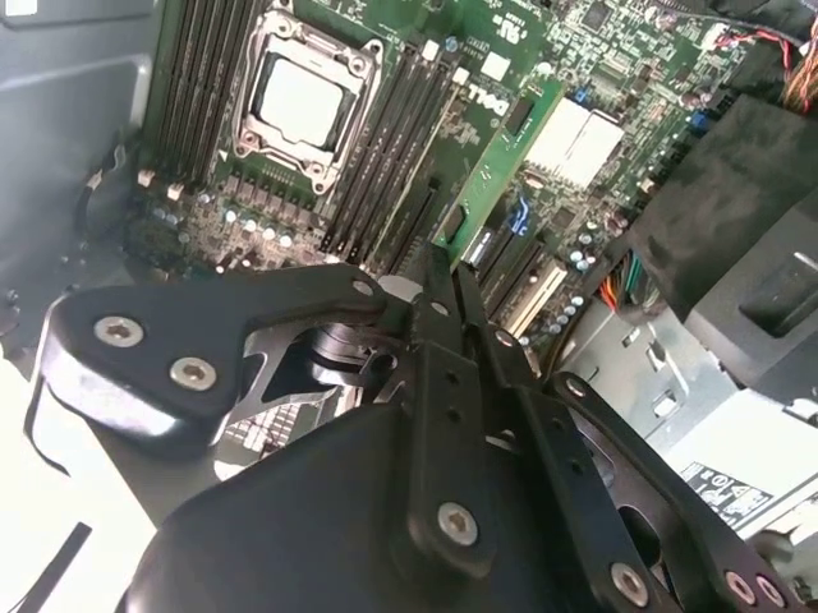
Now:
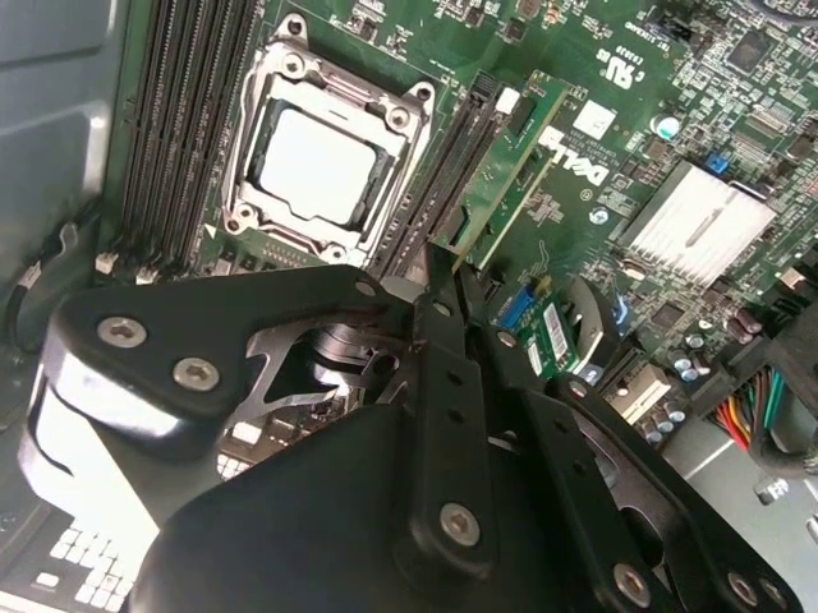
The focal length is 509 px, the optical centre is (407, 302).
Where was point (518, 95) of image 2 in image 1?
[438, 46]
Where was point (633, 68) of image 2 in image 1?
[518, 28]
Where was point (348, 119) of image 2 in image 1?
[322, 66]
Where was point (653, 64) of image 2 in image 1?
[532, 25]
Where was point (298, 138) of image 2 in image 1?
[287, 81]
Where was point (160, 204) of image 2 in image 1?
[186, 135]
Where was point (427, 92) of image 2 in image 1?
[377, 47]
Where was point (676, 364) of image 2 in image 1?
[572, 256]
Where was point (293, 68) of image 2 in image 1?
[283, 29]
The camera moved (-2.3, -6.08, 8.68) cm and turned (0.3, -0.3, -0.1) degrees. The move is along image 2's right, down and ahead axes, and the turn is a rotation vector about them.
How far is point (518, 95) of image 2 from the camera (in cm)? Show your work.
Match in image 1: (438, 46)
Lens distortion: small
With the camera's turn undone = (438, 46) rotated by (-0.3, 0.3, 0.1) degrees = (441, 49)
Shift in x = 441 − 518 = -77 px
Pixels from centre = 441 − 407 = 34 px
Depth = (focal length × move right − pixels from centre × move ahead) / shift = (509 × (-2.3) − 34 × 8.68) / (-77) = (-1170.7 − 295.12) / (-77) = -1465.82 / (-77) = 19.0 cm
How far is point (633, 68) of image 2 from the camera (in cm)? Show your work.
Match in image 1: (518, 28)
Lens distortion: small
With the camera's turn undone = (518, 28) rotated by (-0.3, 0.3, 0.1) degrees = (521, 31)
Shift in x = 521 − 633 = -112 px
Pixels from centre = 521 − 407 = 114 px
Depth = (focal length × move right − pixels from centre × move ahead) / shift = (509 × (-2.3) − 114 × 8.68) / (-112) = (-1170.7 − 989.52) / (-112) = -2160.22 / (-112) = 19.3 cm
